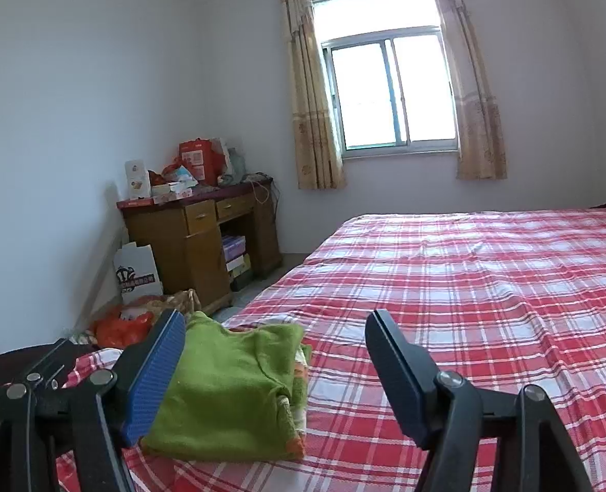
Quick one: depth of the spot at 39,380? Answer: 0.09 metres
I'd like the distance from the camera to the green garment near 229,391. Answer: 0.37 metres
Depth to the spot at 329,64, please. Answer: 2.28 metres
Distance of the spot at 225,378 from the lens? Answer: 0.40 metres
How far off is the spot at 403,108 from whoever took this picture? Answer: 2.20 metres
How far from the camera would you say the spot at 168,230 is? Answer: 1.74 metres
